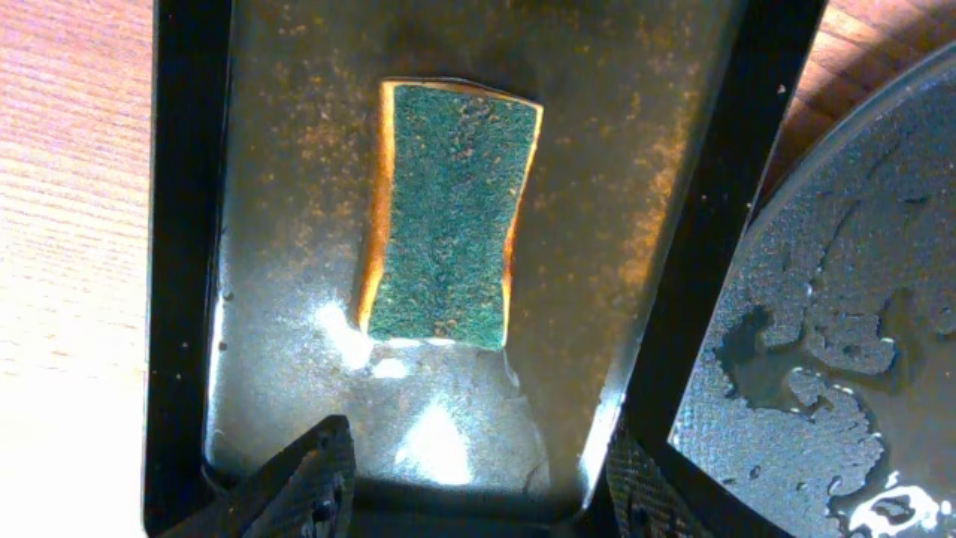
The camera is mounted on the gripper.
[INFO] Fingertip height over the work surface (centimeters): 10.4
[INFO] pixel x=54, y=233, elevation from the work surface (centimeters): 0.0
